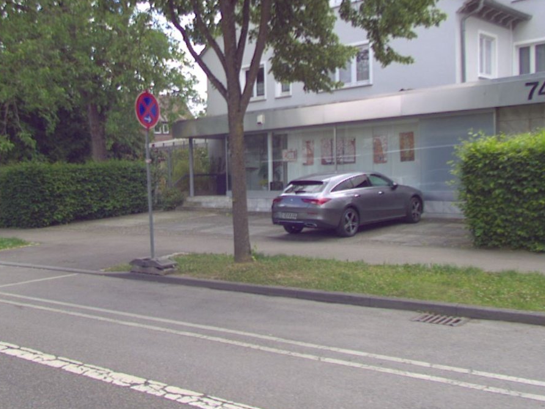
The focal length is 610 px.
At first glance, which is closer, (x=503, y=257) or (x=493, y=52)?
(x=503, y=257)

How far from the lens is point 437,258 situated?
10.9 metres

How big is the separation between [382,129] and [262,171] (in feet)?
15.6

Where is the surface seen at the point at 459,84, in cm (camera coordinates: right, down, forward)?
(465, -297, 1645)

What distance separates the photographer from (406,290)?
8048 mm

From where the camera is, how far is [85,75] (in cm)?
2234

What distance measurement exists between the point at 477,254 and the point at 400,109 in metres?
7.05

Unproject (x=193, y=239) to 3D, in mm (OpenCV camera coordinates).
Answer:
(-1932, 839, 14786)

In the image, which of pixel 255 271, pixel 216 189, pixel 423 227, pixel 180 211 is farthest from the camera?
pixel 216 189

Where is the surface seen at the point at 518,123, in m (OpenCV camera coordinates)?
(5.90, -1.94, 16.15)

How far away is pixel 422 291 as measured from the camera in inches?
311

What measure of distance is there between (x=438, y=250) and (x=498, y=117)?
610 cm

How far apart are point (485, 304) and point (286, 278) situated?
107 inches

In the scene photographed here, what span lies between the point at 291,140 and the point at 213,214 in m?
3.58

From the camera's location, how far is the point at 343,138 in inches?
770

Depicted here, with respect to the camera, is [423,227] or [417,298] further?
[423,227]

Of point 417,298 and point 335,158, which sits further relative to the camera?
point 335,158

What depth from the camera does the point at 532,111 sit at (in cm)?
1595

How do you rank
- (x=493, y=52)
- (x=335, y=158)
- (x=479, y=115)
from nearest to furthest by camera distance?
(x=479, y=115) → (x=335, y=158) → (x=493, y=52)

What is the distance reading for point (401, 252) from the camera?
11.6 meters

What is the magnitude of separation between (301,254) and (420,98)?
24.3 feet

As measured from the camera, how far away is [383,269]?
9.31 m

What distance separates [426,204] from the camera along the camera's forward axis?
17177 mm
